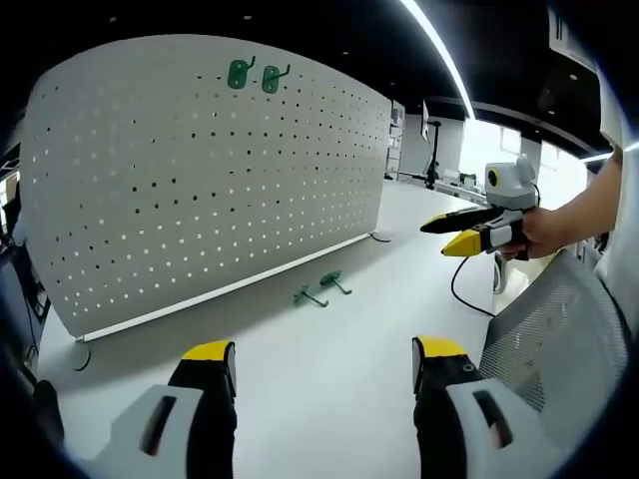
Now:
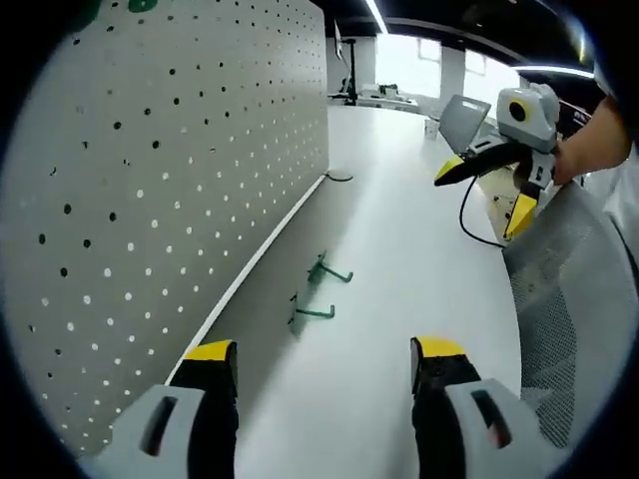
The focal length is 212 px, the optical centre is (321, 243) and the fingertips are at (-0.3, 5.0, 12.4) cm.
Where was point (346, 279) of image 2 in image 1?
[346, 293]
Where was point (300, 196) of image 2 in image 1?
[338, 241]
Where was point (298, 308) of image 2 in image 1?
[305, 292]
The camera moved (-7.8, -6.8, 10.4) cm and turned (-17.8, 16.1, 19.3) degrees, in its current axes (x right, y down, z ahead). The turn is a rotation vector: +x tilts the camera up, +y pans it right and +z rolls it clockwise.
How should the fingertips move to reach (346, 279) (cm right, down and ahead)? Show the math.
Match in image 1: (346, 293)
Lens distortion: small
With the camera's turn undone = (346, 293) rotated by (17.8, -16.1, -19.3) degrees = (291, 226)
Disparity in x = 291 - 346 = -55 px
Pixels from centre = 291 - 321 = -30 px
Depth = (focal length * move right - pixels from centre * move ahead) / disparity = (212 * (-7.8) - (-30) * 10.4) / (-55) = (-1653.6 - (-312)) / (-55) = -1341.6 / (-55) = 24.4 cm
Right of the camera = (x - centre x) * depth / focal length = (346 - 321) * 24.4 / 212 = 2.9 cm
Down from the camera = (y - centre y) * depth / focal length = (279 - 243) * 24.4 / 212 = 4.1 cm
Offset = (right, down, depth) - fingertips = (2.9, 4.1, 24.4) - (-0.3, 5.0, 12.4) = (3.2, -0.9, 12.0) cm
Between the fingers? no
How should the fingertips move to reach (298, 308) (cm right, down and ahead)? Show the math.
Match in image 1: (305, 292)
Lens distortion: small
With the camera's turn undone = (305, 292) rotated by (17.8, -16.1, -19.3) degrees = (251, 240)
Disparity in y = 240 - 308 = -68 px
Pixels from centre = 240 - 243 = -3 px
Depth = (focal length * move down - pixels from centre * move ahead) / disparity = (212 * (-6.8) - (-3) * 10.4) / (-68) = (-1441.6 - (-31.2)) / (-68) = -1410.4 / (-68) = 20.7 cm
Right of the camera ≈ -2.4 cm
Down from the camera ≈ 6.6 cm
Offset = (right, down, depth) - fingertips = (-2.4, 6.6, 20.7) - (-0.3, 5.0, 12.4) = (-2.1, 1.6, 8.3) cm
Between the fingers? no
